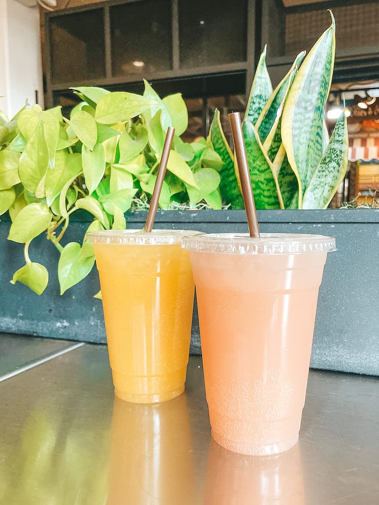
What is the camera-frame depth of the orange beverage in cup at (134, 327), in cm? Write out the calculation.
Opposite edges: (141, 230), (141, 404)
Real size across the view ~ 20.2 cm
Size in pixels = 404 - 230 = 174 px
Focal length ~ 390 px
Distance = focal length * real size / size in pixels = 390 * 20.2 / 174 = 45.3 cm
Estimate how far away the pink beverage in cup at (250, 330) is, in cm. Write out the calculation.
Opposite edges: (261, 232), (261, 456)
Real size across the view ~ 20.3 cm
Size in pixels = 456 - 232 = 224 px
Distance = focal length * real size / size in pixels = 390 * 20.3 / 224 = 35.3 cm
